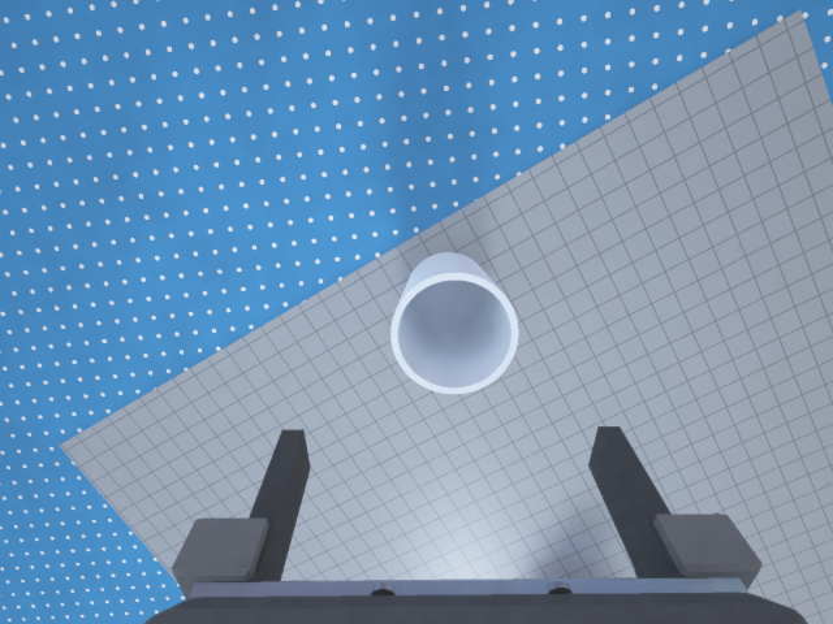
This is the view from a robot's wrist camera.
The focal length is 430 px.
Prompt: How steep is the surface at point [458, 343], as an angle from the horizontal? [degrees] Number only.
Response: 89

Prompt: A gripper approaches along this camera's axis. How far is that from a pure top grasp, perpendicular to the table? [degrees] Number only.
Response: 15

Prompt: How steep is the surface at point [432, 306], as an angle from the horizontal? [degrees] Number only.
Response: 0

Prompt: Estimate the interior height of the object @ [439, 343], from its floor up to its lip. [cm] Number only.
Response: 7

